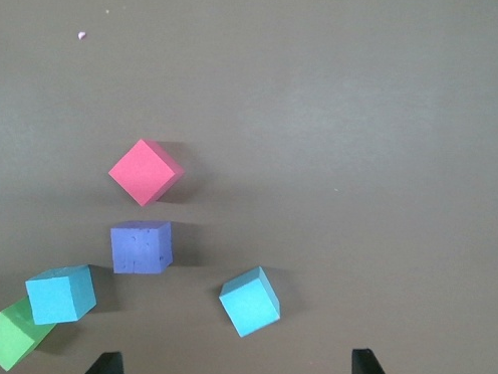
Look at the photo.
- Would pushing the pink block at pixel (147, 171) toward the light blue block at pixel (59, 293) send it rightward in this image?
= no
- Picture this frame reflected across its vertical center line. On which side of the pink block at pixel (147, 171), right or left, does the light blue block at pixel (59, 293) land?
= right
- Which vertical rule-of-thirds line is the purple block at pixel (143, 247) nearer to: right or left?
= left
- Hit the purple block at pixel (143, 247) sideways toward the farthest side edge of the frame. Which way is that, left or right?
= right
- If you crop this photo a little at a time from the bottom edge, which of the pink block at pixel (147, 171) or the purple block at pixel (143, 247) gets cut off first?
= the purple block
